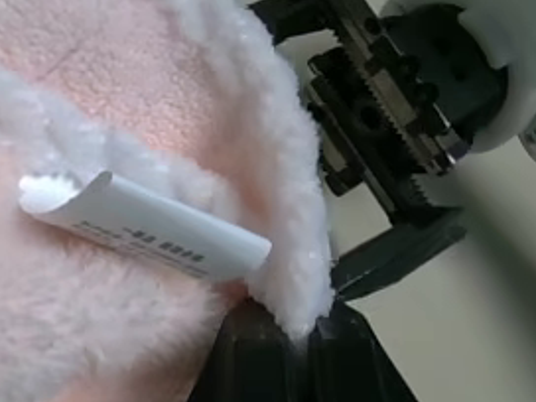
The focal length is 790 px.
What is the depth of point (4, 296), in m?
0.157
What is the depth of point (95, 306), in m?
0.162
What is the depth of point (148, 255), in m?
0.163
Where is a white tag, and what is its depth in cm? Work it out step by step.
Pixel: (144, 221)
Edges: (26, 175), (255, 271)
Size in pixels = √((255 − 26)² + (271 − 175)²) = 248 px
Physical size ≈ 5.1 cm
Distance from the camera = focal length × physical size / size in pixels = 790 × 5.1 / 248 = 16.2 cm
